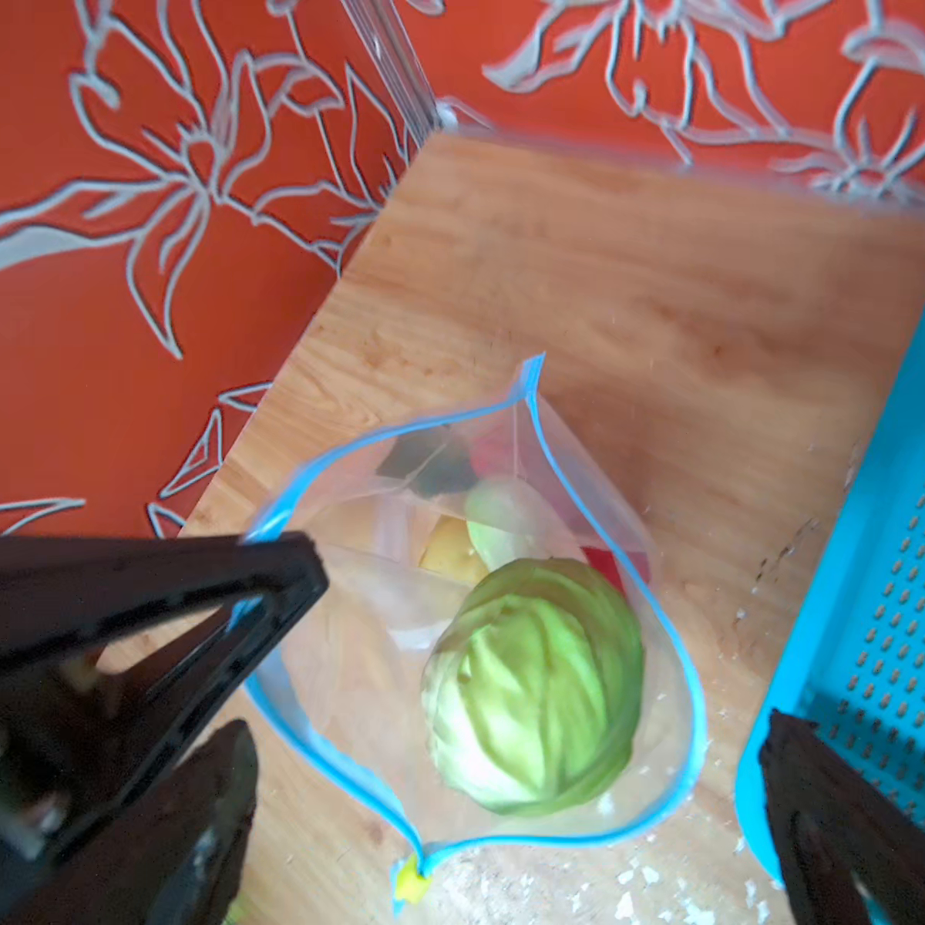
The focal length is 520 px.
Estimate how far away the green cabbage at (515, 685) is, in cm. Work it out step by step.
Real size ~ 8.4 cm
Opposite edges: (423, 678), (640, 696)
Size in the image = sqrt((640 - 423)**2 + (696 - 678)**2) = 218 px
Depth = focal length * real size / size in the image = 520 * 8.4 / 218 = 20.0 cm
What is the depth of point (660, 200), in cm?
50.4
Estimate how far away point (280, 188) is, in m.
0.57
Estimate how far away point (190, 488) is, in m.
0.61
